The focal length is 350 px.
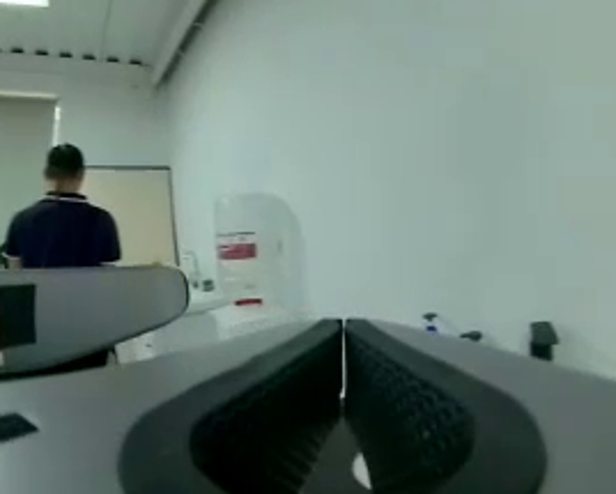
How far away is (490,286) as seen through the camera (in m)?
0.709

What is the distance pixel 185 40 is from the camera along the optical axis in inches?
102.81

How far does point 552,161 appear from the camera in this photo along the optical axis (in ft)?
1.787

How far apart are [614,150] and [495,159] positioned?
24.0cm

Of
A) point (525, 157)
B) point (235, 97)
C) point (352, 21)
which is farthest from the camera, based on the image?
point (235, 97)

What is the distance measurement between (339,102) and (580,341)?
0.911m

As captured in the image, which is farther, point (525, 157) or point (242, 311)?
point (242, 311)

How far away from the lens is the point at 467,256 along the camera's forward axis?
746 millimetres

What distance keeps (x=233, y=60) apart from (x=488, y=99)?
60.67 inches

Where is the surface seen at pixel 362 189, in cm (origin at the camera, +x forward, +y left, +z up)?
(100.3, -15.9, 16.5)

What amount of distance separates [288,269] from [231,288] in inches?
9.34

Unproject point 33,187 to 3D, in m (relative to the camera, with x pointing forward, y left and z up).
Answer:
(2.770, 2.541, 0.393)

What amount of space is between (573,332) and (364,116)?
2.473 ft

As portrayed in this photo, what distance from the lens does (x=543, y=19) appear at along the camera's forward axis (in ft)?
1.555

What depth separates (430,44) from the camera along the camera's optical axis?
706 millimetres

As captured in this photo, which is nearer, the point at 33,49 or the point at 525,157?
the point at 525,157

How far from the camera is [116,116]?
297.7 centimetres

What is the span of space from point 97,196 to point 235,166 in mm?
1857

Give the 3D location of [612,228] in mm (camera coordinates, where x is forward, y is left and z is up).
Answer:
(481, -523, -2)

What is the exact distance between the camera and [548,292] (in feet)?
1.983

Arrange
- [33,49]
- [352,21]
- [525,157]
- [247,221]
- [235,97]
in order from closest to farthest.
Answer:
[525,157] → [352,21] → [247,221] → [235,97] → [33,49]

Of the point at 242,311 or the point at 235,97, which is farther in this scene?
the point at 235,97

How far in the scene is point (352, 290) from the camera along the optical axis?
3.631ft
